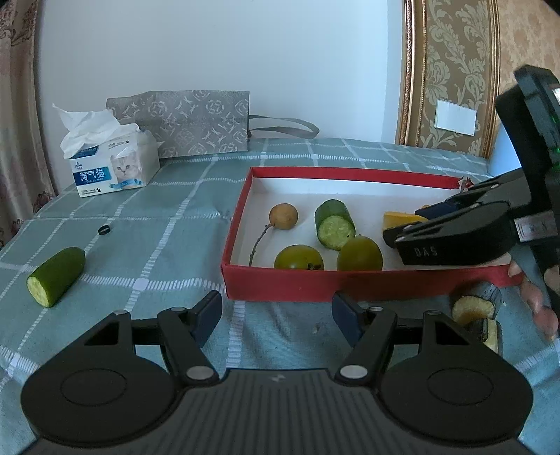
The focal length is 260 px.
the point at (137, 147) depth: 32 cm
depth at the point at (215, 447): 4 cm
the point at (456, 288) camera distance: 17 cm
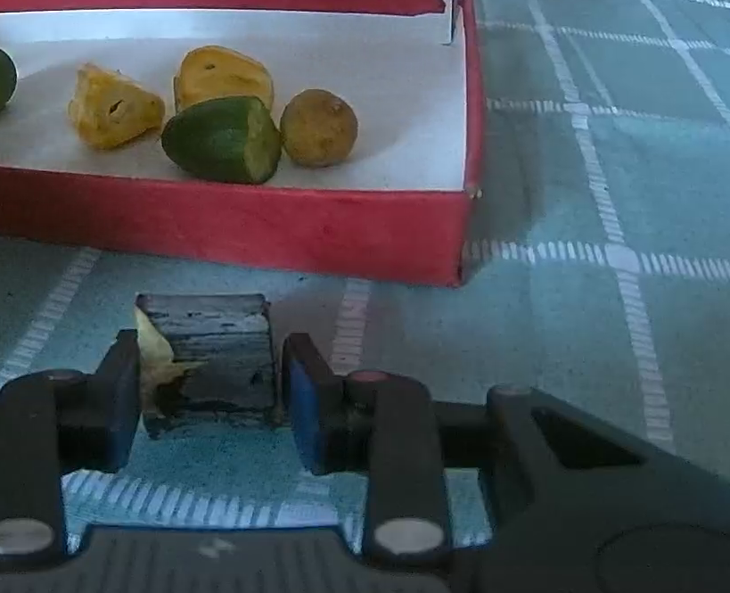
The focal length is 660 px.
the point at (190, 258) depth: 21 cm
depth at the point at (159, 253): 21 cm
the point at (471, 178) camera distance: 19 cm
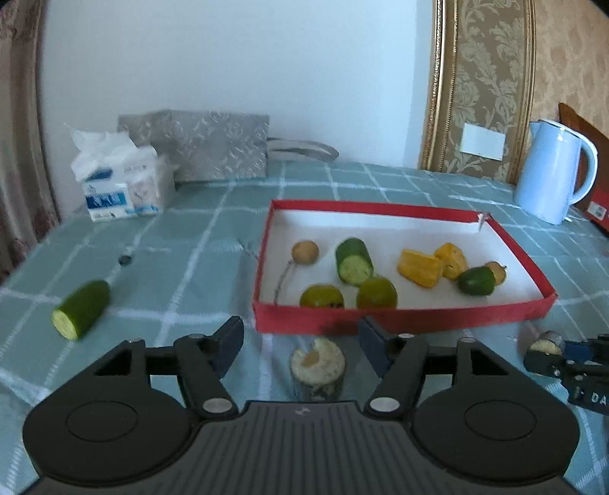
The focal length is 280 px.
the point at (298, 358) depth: 17 cm
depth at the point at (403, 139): 77 cm
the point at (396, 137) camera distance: 77 cm
